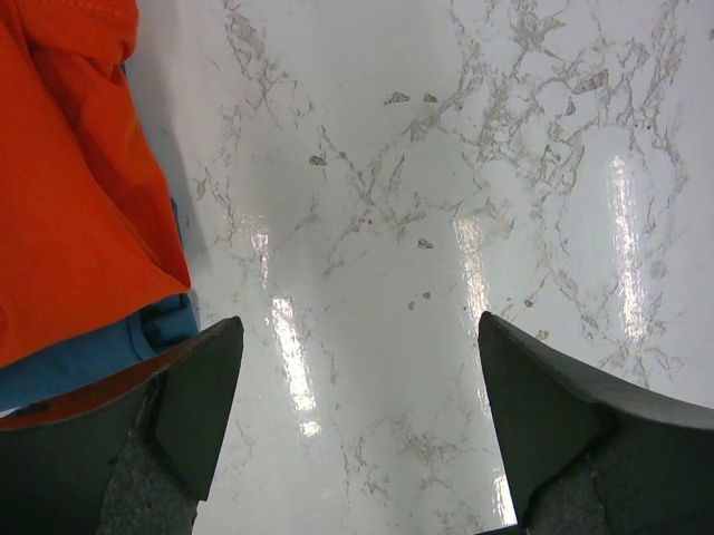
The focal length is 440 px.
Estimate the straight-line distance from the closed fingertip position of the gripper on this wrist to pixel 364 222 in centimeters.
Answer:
13.7

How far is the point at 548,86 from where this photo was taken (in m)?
0.275

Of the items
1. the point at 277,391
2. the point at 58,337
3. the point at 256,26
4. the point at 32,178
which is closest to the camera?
the point at 32,178

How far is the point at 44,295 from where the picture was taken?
206mm

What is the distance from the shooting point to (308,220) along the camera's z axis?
0.898ft

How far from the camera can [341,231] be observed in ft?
0.907

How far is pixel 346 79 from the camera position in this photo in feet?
0.865

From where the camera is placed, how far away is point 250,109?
0.261 meters

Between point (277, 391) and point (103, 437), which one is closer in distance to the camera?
point (103, 437)

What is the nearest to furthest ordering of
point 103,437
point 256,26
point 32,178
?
point 103,437, point 32,178, point 256,26

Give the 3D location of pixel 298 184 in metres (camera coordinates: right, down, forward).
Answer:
(-0.040, -0.053, 0.270)

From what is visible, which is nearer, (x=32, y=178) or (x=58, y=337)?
(x=32, y=178)

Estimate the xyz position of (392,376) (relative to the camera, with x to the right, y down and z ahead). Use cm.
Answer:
(1.9, 7.2, 29.3)

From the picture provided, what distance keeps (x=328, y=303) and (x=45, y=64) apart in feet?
0.620

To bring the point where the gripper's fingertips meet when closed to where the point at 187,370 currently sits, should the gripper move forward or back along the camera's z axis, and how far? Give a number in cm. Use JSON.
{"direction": "back", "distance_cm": 4.7}

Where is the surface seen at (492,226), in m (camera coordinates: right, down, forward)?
(0.084, -0.028, 0.285)

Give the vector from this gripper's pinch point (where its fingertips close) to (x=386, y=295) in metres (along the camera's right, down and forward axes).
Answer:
(0.017, -0.001, 0.136)

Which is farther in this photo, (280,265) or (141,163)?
(280,265)

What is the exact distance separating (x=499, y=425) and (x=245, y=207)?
0.653ft

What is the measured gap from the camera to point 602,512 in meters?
0.072

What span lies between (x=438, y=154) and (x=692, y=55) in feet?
0.584

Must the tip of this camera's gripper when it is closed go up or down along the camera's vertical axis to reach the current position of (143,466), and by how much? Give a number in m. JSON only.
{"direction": "down", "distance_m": 0.019}

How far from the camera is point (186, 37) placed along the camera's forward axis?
0.827 feet

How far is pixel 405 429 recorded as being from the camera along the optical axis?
0.300 m

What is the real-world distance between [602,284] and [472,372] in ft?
0.354

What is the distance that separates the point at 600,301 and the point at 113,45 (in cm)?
32.1

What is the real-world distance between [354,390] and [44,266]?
18.8 centimetres
